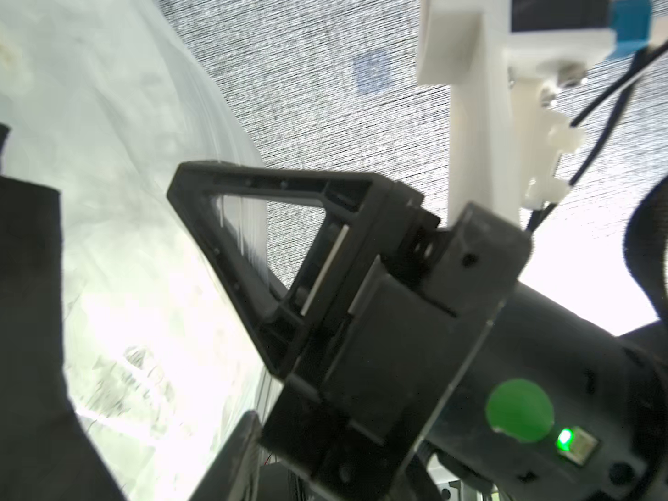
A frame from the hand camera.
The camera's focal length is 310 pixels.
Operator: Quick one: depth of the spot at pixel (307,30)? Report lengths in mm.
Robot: 543
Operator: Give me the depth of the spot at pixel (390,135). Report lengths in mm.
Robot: 599
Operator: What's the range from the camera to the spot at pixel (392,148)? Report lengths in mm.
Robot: 606
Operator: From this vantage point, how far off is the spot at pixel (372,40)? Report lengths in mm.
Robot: 556
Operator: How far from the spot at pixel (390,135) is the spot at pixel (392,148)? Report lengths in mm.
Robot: 25
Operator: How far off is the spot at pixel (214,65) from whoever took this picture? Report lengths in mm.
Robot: 545
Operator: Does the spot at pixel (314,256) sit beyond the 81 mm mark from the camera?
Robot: yes
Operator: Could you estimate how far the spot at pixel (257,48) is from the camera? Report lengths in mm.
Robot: 542
